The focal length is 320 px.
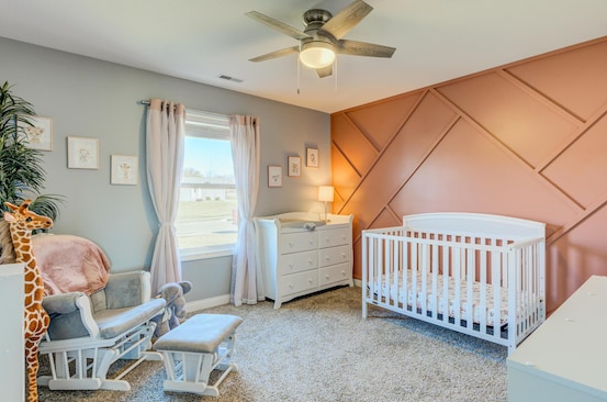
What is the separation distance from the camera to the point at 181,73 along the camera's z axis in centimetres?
325

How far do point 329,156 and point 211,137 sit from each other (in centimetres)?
181

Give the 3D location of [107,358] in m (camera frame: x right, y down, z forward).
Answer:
(-1.26, 1.01, 2.11)

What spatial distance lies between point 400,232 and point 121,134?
306 cm

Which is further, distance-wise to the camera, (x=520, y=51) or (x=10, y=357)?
(x=520, y=51)

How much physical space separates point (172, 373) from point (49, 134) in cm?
216

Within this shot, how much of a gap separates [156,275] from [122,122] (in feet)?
4.88

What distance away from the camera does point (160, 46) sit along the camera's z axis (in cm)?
265

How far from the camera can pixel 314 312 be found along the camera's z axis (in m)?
3.39

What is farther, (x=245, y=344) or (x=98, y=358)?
(x=245, y=344)

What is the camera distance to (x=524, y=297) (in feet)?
7.81

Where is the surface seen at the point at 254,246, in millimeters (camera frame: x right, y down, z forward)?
(-574, 534, 3769)

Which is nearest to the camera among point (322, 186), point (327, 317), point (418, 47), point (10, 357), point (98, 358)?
point (10, 357)

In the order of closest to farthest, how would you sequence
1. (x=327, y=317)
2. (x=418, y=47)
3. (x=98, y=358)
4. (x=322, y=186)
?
(x=98, y=358), (x=418, y=47), (x=327, y=317), (x=322, y=186)

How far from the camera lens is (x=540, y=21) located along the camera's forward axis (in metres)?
2.14

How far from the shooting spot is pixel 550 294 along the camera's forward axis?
2664 mm

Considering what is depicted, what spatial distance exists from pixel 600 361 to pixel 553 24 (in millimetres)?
2377

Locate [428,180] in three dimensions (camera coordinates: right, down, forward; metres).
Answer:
(1.44, -0.23, 3.57)

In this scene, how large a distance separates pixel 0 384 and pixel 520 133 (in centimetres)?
389

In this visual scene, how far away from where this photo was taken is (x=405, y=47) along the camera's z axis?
258cm

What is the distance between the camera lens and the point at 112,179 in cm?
301

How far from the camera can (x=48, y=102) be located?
271cm

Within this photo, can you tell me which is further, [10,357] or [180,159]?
[180,159]
